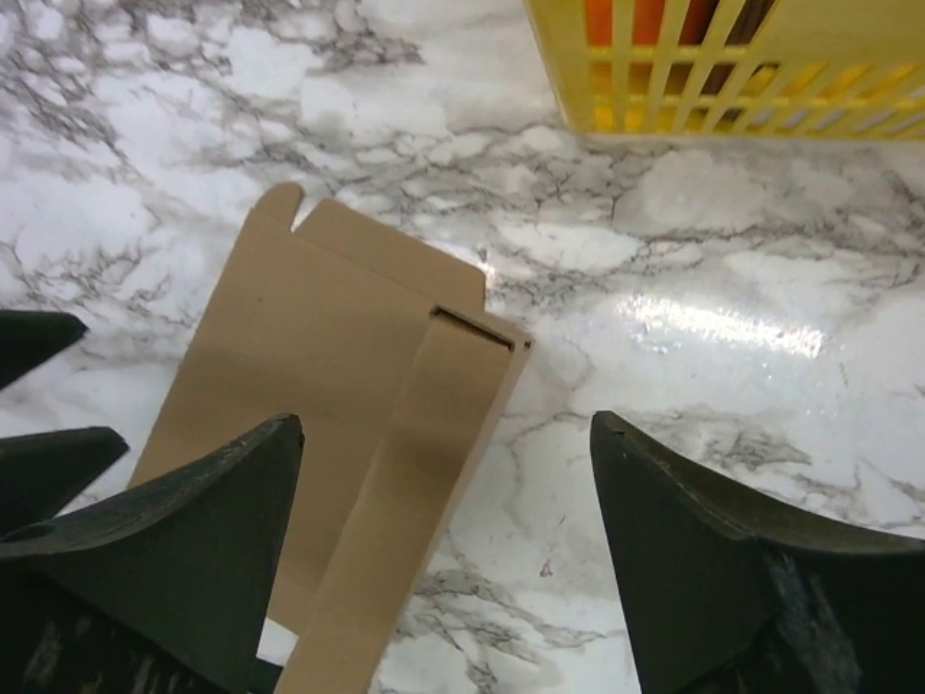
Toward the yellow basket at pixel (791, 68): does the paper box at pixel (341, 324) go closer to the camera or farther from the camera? closer
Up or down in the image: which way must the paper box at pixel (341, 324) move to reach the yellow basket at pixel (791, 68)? up
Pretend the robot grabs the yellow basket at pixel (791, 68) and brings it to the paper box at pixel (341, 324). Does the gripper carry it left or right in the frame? left
